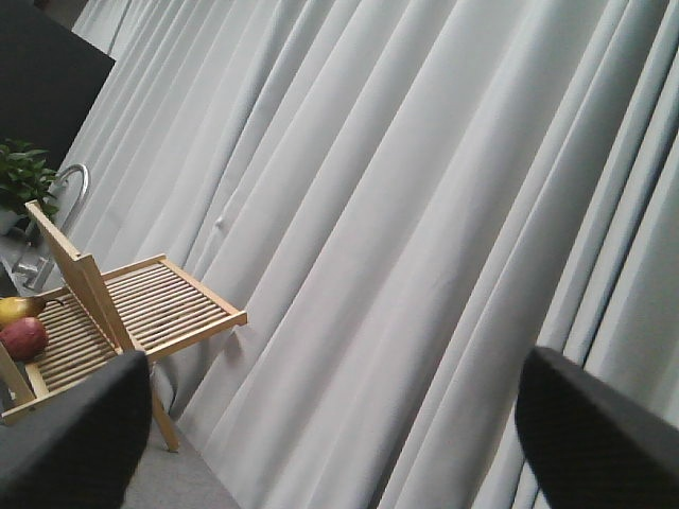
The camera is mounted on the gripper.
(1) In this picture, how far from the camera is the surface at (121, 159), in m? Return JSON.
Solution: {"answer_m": 1.972}
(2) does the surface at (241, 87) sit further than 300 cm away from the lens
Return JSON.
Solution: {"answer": false}
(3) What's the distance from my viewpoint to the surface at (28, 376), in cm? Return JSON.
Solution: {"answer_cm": 87.6}
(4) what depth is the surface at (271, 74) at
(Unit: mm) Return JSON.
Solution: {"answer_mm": 1325}
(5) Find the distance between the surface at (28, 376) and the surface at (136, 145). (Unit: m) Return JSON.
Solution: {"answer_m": 1.220}
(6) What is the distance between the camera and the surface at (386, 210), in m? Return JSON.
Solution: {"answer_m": 0.904}
